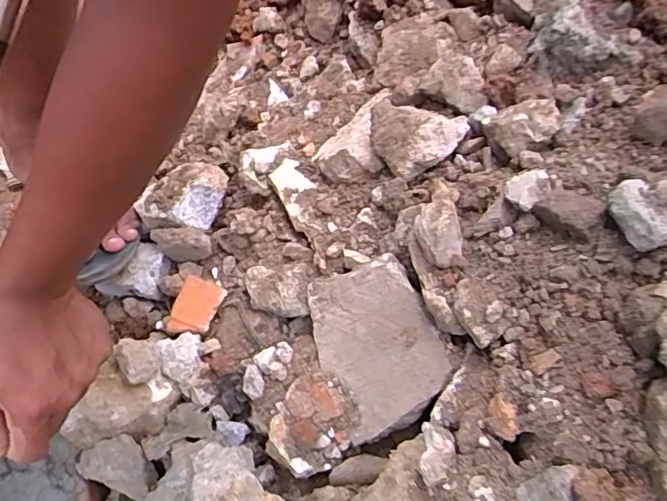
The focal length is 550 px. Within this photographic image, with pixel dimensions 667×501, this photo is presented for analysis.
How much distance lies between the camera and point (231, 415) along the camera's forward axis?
19.55 inches

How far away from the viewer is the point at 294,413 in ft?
1.499

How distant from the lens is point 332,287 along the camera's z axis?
0.487m

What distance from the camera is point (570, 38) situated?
1.591 ft

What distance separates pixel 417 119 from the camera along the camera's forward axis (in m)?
0.489

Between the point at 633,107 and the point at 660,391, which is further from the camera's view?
the point at 633,107

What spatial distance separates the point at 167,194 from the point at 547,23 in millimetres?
412

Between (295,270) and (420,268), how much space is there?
126mm

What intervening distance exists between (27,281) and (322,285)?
0.234m

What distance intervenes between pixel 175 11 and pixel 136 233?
0.366m

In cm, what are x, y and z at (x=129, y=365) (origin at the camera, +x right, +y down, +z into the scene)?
(-18.9, 10.7, 50.6)

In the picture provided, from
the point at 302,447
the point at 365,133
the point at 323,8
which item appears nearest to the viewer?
the point at 302,447

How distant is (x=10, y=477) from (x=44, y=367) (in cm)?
19.2

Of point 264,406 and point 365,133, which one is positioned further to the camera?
point 365,133

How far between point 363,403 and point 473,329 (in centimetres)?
11.3

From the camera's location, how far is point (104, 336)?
1.376ft

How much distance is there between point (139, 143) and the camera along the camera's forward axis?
0.978 feet

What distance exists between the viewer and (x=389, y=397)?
0.440m

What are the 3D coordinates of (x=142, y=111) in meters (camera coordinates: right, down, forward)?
(-0.101, -0.074, 0.289)

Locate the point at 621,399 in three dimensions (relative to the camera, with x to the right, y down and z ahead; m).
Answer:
(0.178, 0.092, 0.344)

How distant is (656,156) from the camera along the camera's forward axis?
16.91 inches

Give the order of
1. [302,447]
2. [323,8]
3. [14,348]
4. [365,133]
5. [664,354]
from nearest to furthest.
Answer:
[664,354] < [14,348] < [302,447] < [365,133] < [323,8]

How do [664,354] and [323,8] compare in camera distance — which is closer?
[664,354]
